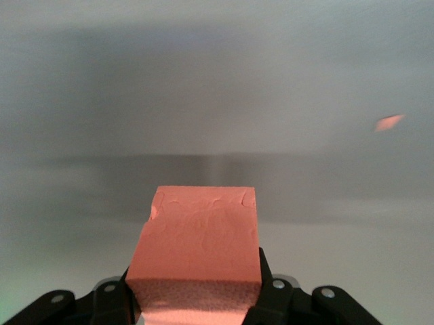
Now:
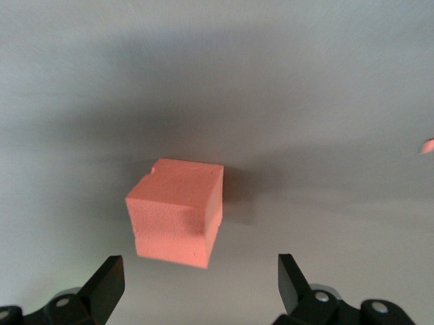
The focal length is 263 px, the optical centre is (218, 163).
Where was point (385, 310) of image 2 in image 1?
on the gripper
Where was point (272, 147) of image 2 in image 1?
[235, 122]
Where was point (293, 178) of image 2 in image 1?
[256, 156]
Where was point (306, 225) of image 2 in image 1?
[268, 206]
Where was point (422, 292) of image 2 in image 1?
[370, 268]
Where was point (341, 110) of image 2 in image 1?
[306, 84]
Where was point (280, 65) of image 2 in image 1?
[247, 31]
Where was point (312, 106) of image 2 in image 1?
[278, 78]
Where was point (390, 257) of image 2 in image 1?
[345, 236]
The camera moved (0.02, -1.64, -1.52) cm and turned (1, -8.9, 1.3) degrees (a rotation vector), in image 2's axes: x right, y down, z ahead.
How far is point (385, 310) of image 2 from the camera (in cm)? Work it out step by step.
Match in image 1: it moves with the camera, so can't triangulate
Depth ≈ 9.2 cm
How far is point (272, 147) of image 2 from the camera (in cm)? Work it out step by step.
Match in image 1: (235, 122)
Lens distortion: small
Corrected for the turn = (235, 122) rotated by (-1, 8.9, -1.3) degrees = (276, 125)
Disparity in y = 125 − 147 = -22 px
Pixels from centre = 125 − 163 = -38 px
Depth = (focal length × move down − pixels from centre × move ahead) / disparity = (263 × (-1.64) − (-38) × (-1.52)) / (-22) = (-431.32 − 57.76) / (-22) = -489.08 / (-22) = 22.2 cm
